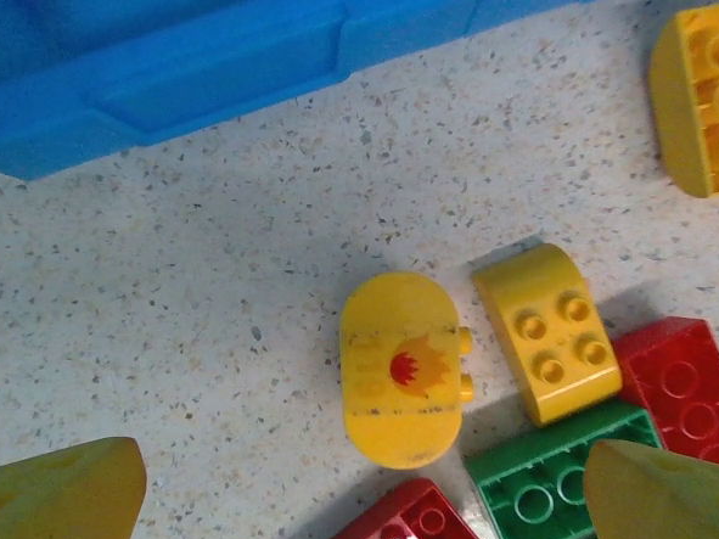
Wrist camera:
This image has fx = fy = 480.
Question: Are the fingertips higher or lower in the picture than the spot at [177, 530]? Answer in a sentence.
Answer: In the picture, the fingertips appear higher than the spot at [177, 530].

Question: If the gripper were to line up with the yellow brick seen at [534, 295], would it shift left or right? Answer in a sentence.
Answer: For alignment with the yellow brick seen at [534, 295], the direction of travel is right.

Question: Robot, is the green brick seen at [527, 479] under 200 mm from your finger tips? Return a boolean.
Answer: true

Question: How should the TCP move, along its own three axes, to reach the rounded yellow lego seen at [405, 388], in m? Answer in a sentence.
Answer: Using the gripper's own axes, the move from the fingertips to the rounded yellow lego seen at [405, 388] is 0.014 m right, 0.023 m down and 0.053 m forward.

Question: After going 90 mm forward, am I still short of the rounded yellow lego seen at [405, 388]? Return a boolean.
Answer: false

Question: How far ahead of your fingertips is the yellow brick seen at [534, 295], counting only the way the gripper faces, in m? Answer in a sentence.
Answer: Counting only the direction the gripper points, the yellow brick seen at [534, 295] is ahead of the jaw tips by 0.079 m.

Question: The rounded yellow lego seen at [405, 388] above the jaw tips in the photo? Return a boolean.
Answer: True.

